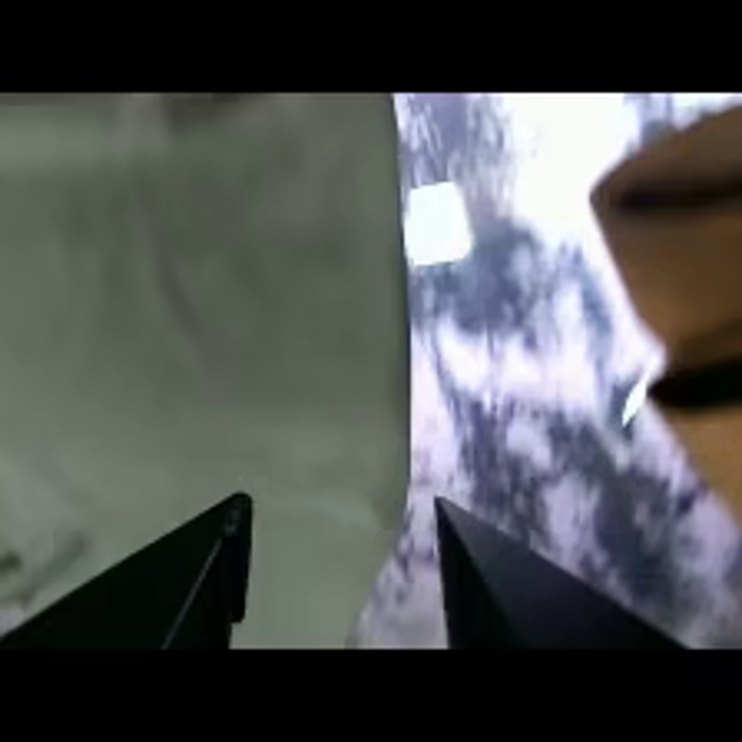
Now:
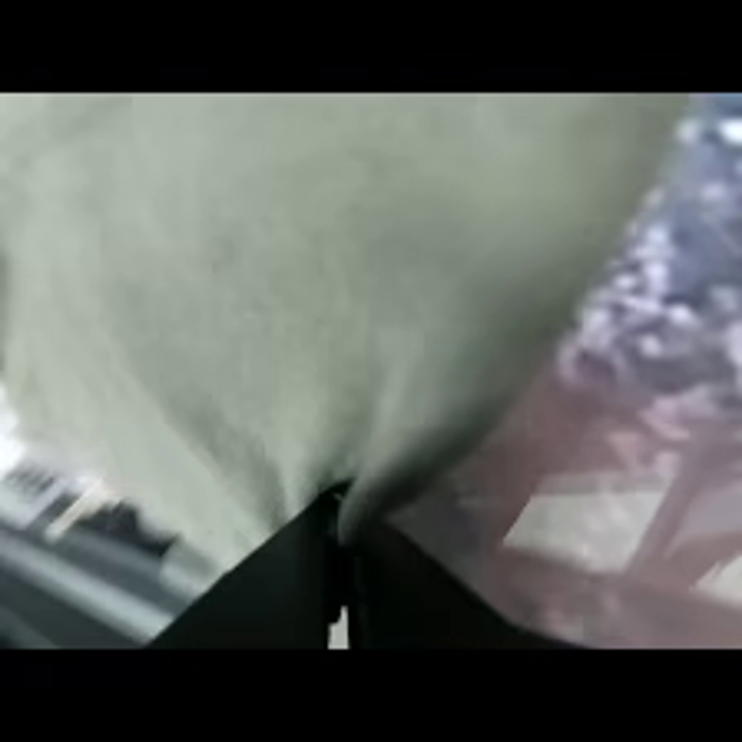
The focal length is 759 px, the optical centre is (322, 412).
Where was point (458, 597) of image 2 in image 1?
on the gripper
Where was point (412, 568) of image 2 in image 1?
on the gripper
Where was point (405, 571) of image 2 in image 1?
on the gripper
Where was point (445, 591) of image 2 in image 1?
on the gripper
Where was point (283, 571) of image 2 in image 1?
on the gripper
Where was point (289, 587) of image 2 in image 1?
on the gripper
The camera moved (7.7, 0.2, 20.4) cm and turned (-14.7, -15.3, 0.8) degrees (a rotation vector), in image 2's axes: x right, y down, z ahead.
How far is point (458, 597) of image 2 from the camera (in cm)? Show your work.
Match in image 1: it moves with the camera, so can't triangulate
Depth: about 13.9 cm
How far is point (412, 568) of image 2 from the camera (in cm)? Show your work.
Match in image 1: it moves with the camera, so can't triangulate
Depth: about 14.8 cm
